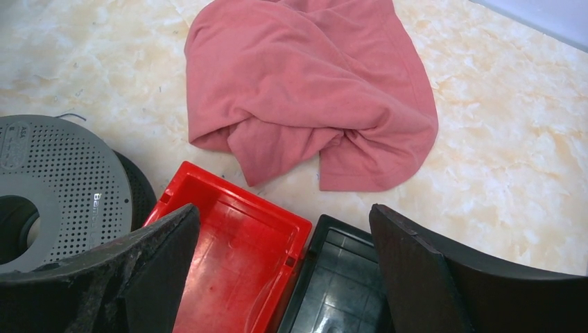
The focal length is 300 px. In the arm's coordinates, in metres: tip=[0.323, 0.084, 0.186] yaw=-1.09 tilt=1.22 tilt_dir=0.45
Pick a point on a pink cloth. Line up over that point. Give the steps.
Pink cloth: at (309, 86)
Going straight down, the gripper lands at: (275, 245)
Gap right in the picture ≈ 0.030 m
Gap up in the picture ≈ 0.152 m
Picture right, in the arm's axes = (cos(yaw), sin(yaw)) = (cos(-1.09), sin(-1.09)) = (0.462, -0.887)
Picture up, in the arm's axes = (-sin(yaw), cos(yaw)) = (0.887, 0.462)
Move = gap right × picture right + gap up × picture up = 0.030 × (0.462, -0.887) + 0.152 × (0.887, 0.462) = (0.149, 0.044) m
Goal = tip + move = (0.323, 0.084) + (0.149, 0.044) = (0.472, 0.128) m
Distance to move = √(0.149² + 0.044²) = 0.155 m
Lined up to begin with (within 0.02 m)? 0.155 ≥ 0.02, so no
